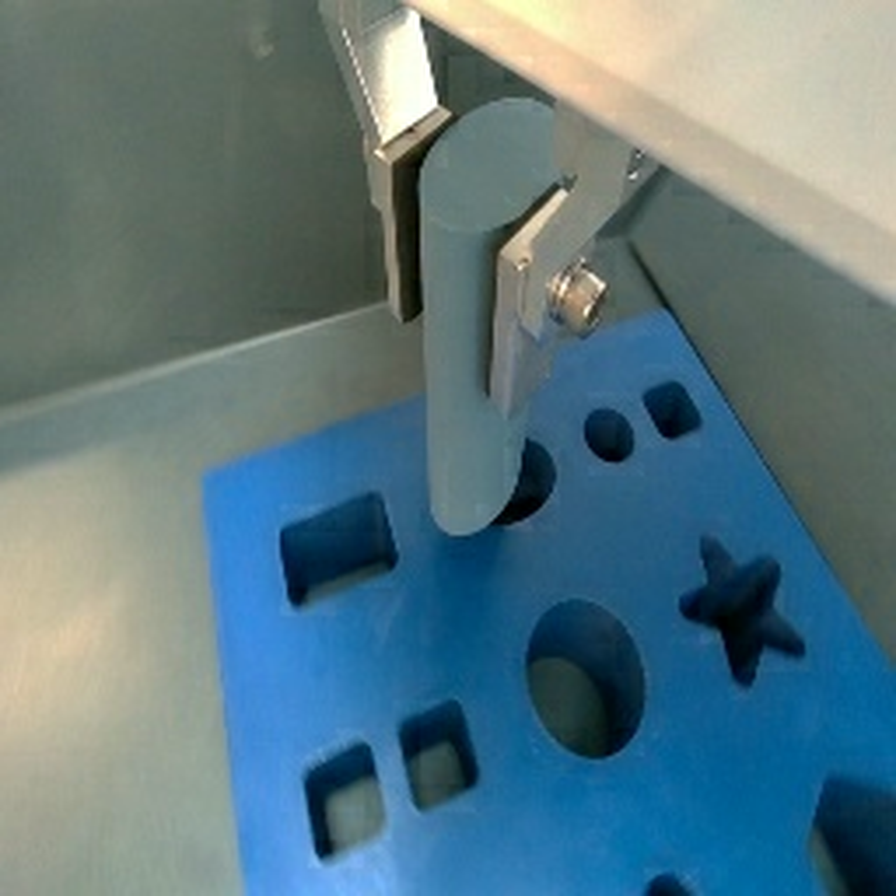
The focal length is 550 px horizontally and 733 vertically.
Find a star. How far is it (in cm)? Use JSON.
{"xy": [740, 603], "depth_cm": 22.8}
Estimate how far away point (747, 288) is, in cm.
30.1
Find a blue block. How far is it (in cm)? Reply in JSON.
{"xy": [358, 638], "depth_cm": 19.7}
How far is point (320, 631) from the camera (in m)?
0.20
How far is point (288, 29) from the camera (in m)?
0.26
